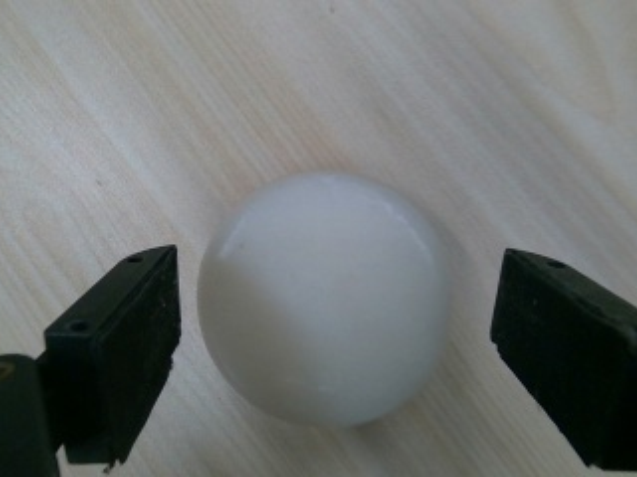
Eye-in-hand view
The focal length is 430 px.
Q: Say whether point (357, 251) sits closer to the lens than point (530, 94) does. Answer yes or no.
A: yes
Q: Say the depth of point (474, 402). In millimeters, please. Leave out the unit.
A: 143
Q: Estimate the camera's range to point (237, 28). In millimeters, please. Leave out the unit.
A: 138
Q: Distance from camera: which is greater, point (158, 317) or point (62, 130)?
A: point (62, 130)
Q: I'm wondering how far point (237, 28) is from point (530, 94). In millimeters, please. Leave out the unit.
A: 96
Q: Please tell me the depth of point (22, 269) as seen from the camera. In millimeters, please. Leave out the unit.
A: 137
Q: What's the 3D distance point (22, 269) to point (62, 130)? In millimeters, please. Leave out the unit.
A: 48
